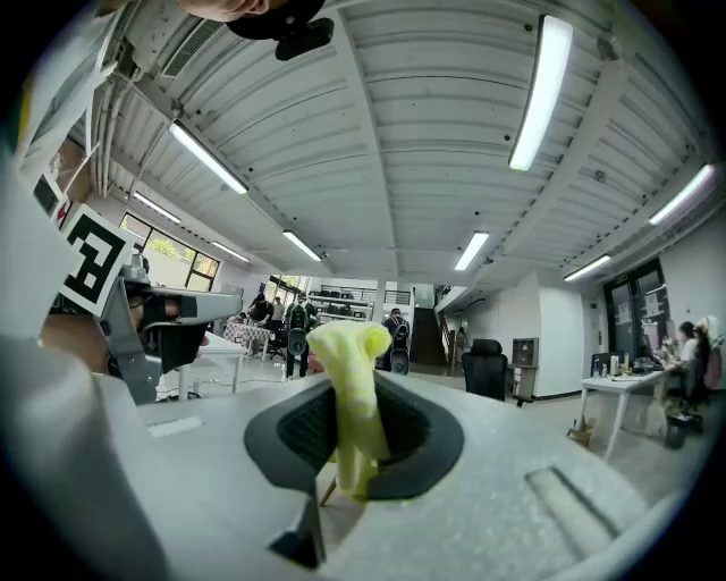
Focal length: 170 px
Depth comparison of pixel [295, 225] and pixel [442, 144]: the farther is pixel [295, 225].
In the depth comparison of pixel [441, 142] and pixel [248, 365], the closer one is pixel [441, 142].
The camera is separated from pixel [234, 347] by 1.21m.
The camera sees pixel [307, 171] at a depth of 1.90m.
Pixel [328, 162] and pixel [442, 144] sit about 1.26m from each other.
